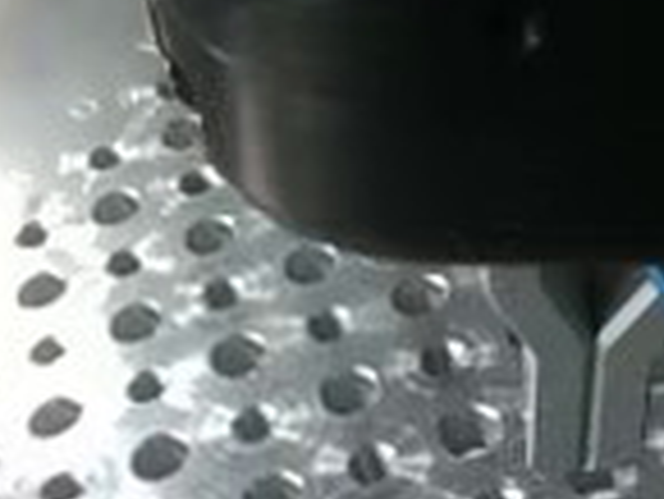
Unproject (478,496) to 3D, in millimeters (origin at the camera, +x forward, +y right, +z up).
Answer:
(182, 19, -33)

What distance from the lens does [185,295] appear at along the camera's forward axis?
224mm

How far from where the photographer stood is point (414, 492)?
0.18 m

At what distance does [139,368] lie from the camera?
0.21 m

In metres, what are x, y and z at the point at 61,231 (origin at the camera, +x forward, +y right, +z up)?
(0.242, -0.045, 0.003)

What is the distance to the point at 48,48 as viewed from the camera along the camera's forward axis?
0.927 feet

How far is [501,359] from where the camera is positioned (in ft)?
0.65

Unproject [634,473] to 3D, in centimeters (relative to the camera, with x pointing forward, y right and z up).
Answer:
(17.8, 4.0, -2.9)

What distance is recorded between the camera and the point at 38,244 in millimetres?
242

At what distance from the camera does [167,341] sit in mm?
218

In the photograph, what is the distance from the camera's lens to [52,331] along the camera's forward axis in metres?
0.23

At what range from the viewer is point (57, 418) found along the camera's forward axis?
0.21 meters
